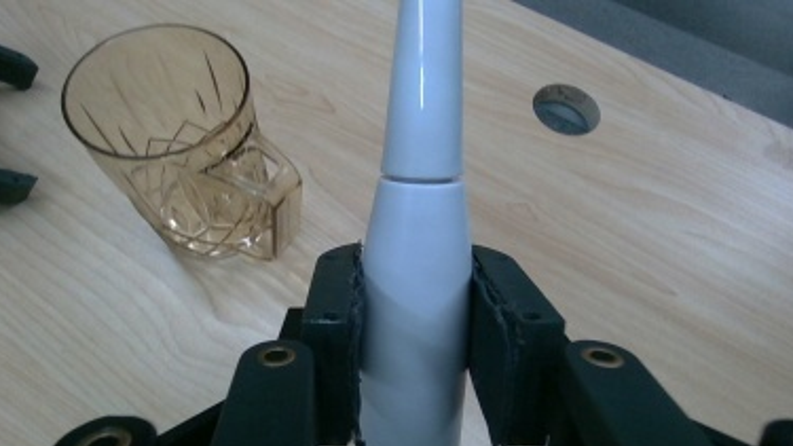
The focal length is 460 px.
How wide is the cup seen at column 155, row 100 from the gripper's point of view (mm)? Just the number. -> 71
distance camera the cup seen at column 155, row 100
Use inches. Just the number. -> 9.4
